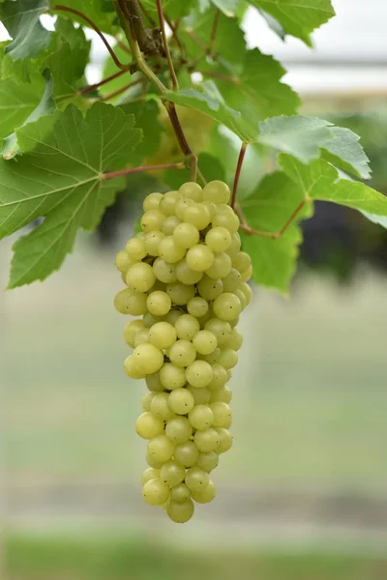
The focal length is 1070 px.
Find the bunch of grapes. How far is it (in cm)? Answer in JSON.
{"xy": [184, 337], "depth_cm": 60.7}
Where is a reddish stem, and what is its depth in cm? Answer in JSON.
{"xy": [94, 28], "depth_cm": 68.1}
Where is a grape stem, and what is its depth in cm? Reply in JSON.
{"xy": [143, 169], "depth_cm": 64.8}
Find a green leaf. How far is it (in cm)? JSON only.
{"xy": [272, 221], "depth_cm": 81.7}
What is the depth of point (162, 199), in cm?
62.2
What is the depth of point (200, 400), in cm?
61.6
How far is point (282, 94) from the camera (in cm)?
78.9
